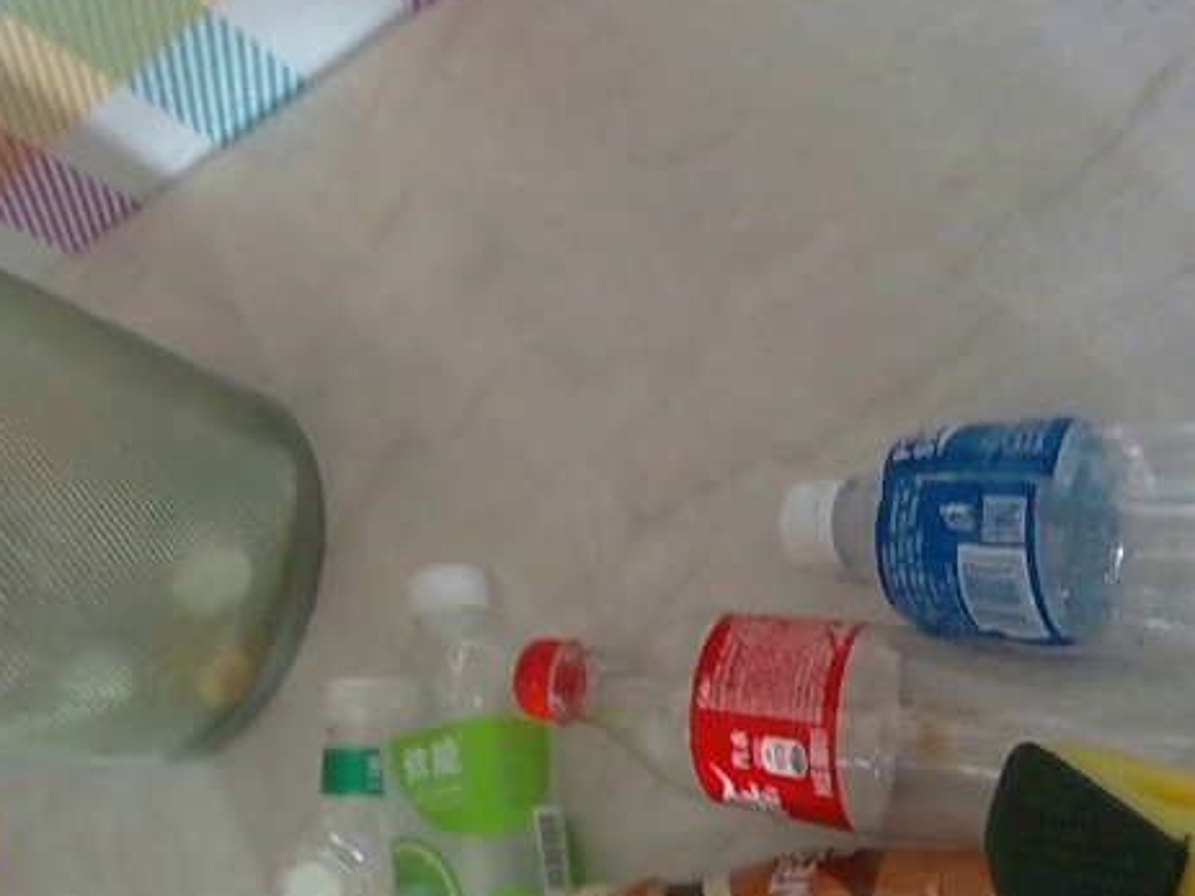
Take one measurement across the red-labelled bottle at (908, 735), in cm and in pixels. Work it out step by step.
Real size ~ 5.8 cm
Opposite edges: (898, 836), (919, 636)
Size in pixels = sqrt((919 - 898)**2 + (836 - 636)**2) = 201 px
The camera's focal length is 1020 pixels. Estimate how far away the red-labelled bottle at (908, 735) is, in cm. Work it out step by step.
Depth = focal length * real size / size in pixels = 1020 * 5.8 / 201 = 29.4 cm
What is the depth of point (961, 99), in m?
0.377
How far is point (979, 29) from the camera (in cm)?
38.0
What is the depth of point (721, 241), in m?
0.425
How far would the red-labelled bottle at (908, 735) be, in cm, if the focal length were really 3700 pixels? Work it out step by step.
Depth = focal length * real size / size in pixels = 3700 * 5.8 / 201 = 106.8 cm
